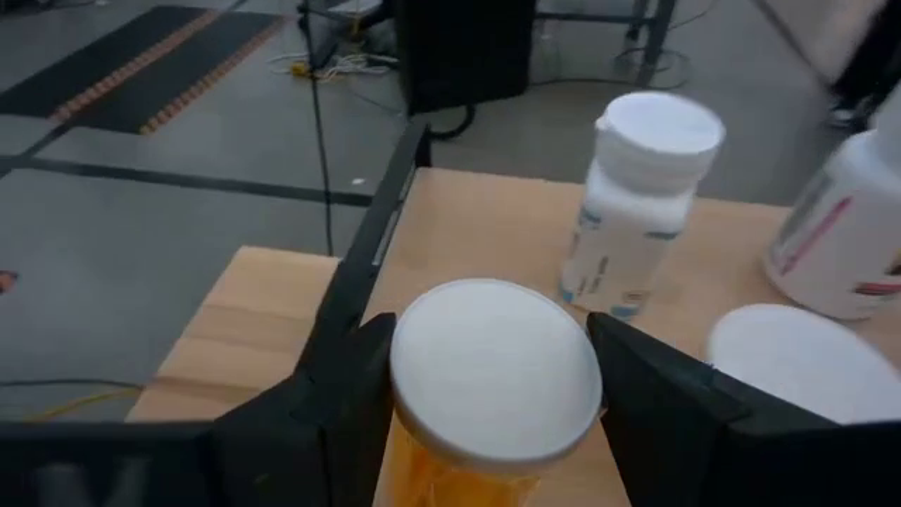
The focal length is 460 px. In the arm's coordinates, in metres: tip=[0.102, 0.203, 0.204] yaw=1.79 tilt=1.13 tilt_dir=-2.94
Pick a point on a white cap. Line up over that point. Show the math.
White cap: pixel (490, 369)
Where the gripper would land: (495, 337)
Gap right in the image ~ -0.003 m
Gap up in the image ~ -0.016 m
Image right, in the arm's axes = (cos(yaw), sin(yaw)) = (cos(1.79), sin(1.79)) = (-0.217, 0.976)
Image up, in the arm's axes = (-sin(yaw), cos(yaw)) = (-0.976, -0.217)
Move = gap right * image right + gap up * image up = -0.003 * (-0.217, 0.976) + (-0.016) * (-0.976, -0.217) = (0.016, 0.001) m
New position = tip + move = (0.102, 0.203) + (0.016, 0.001) = (0.118, 0.204) m
Length of the move = sqrt(0.016**2 + 0.001**2) = 0.016 m
Lined up already (within 0.02 m)? 0.016 < 0.02, so yes
